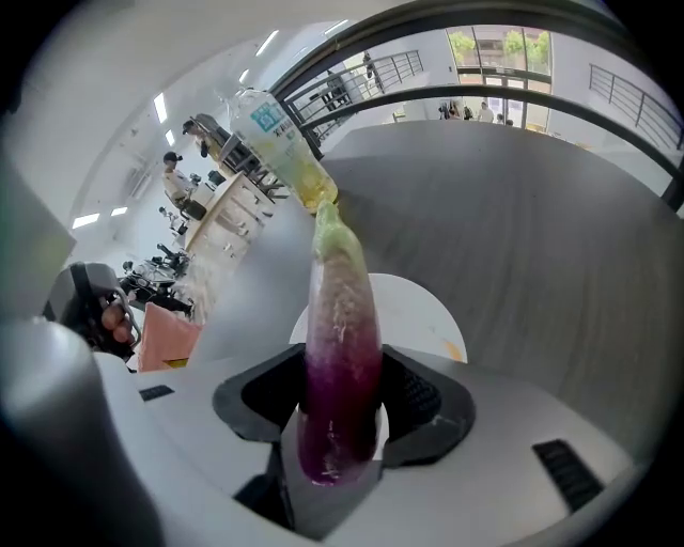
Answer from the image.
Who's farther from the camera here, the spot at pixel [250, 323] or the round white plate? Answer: the spot at pixel [250, 323]
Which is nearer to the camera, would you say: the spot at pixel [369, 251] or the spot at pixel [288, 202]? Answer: the spot at pixel [369, 251]
